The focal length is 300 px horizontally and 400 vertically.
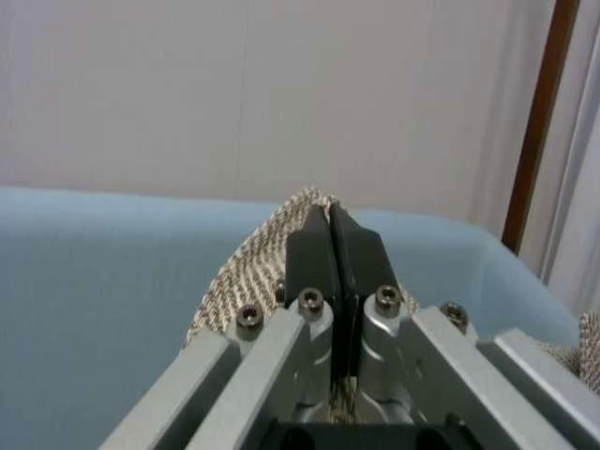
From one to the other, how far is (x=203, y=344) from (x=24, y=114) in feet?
2.078

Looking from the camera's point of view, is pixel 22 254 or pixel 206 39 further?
pixel 206 39

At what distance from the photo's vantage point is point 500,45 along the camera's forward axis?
0.827 metres

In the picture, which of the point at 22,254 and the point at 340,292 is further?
the point at 22,254

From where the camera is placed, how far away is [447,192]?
2.803 ft

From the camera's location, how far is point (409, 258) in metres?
0.674

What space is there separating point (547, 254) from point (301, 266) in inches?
52.25

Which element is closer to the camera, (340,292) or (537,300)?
(340,292)

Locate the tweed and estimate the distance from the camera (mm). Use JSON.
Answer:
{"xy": [252, 271], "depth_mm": 149}

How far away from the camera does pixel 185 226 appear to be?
0.516m

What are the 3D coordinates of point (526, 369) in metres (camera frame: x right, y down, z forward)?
(0.049, 0.023, 0.065)

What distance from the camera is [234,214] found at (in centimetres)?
55.8

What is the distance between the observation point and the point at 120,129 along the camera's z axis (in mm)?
561

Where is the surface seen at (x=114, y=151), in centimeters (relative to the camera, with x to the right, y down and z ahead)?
(-33.8, -10.5, 56.4)

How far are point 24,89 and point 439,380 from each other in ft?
2.228

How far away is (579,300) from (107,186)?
1358mm

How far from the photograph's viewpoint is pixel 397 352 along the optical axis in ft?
0.284

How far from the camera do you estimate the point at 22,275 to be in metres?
0.435
